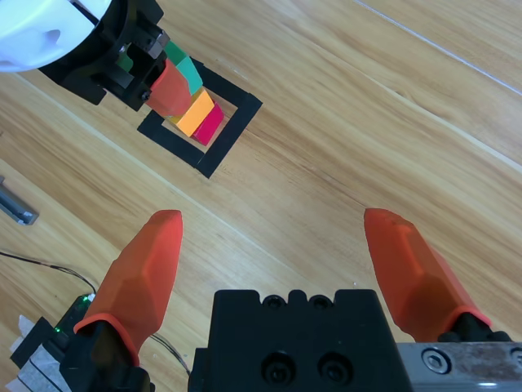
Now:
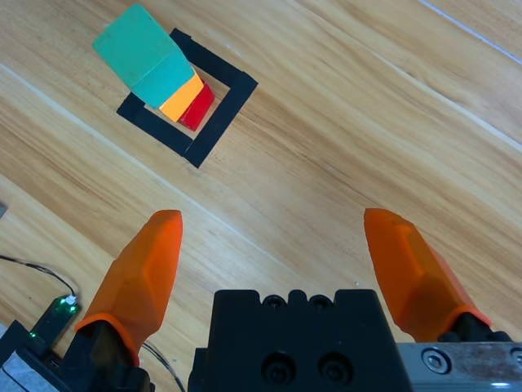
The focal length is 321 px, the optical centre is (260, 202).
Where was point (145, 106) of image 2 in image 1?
[162, 124]
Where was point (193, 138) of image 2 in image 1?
[205, 152]
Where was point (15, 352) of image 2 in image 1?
[41, 345]
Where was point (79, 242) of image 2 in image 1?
[101, 245]
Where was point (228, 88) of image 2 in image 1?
[236, 108]
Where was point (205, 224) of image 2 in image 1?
[215, 228]
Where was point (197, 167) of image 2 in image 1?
[208, 177]
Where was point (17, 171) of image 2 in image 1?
[49, 182]
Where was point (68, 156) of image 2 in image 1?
[94, 168]
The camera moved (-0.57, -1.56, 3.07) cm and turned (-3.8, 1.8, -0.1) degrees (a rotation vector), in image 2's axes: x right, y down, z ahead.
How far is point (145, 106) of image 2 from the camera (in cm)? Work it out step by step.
Same point in image 1: (162, 124)
Lens distortion: small
With the camera's turn undone = (162, 124) rotated by (3.8, -1.8, 0.1) degrees = (149, 100)
Disparity in y = 100 − 106 = -6 px, too small to triangulate
Estimated depth ≈ 31.6 cm
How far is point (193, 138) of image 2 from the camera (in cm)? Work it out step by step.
Same point in image 1: (205, 152)
Lens distortion: small
With the camera's turn undone = (205, 152) rotated by (3.8, -1.8, 0.1) degrees = (194, 129)
Disparity in y = 129 − 138 = -9 px, too small to triangulate
Estimated depth ≈ 31.2 cm
